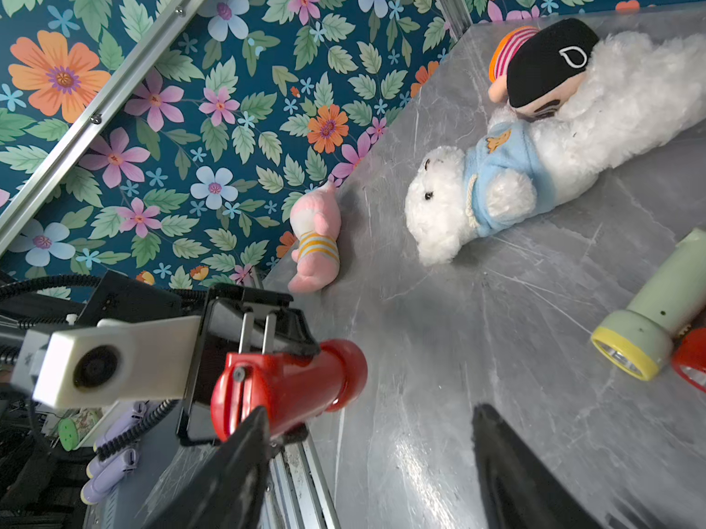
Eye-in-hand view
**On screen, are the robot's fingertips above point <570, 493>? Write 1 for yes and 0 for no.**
1.

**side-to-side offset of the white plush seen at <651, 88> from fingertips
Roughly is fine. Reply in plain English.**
Roughly 22 centimeters to the right for the white plush seen at <651, 88>.

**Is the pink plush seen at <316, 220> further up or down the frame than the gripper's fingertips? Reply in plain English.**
In the frame, the pink plush seen at <316, 220> appears further up.

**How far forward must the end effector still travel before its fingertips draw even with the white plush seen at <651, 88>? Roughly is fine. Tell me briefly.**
20 centimeters or so.

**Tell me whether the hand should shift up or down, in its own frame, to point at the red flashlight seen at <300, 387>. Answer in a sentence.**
For pointing at the red flashlight seen at <300, 387>, the required vertical shift in the tool frame is down.

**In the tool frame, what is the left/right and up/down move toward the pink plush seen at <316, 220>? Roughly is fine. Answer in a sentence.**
The alignment correction needed for the pink plush seen at <316, 220> in the gripper's own frame is 8 centimeters to the left and 11 centimeters down.

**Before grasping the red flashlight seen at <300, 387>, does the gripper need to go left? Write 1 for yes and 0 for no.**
1

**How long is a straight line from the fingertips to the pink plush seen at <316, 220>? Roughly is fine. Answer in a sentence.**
It measures 45 centimeters.

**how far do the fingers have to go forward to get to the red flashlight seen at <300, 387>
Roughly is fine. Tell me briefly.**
The red flashlight seen at <300, 387>: 5 centimeters.

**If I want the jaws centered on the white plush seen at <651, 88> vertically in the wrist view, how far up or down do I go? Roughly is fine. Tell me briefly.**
8 centimeters up in the tool frame.

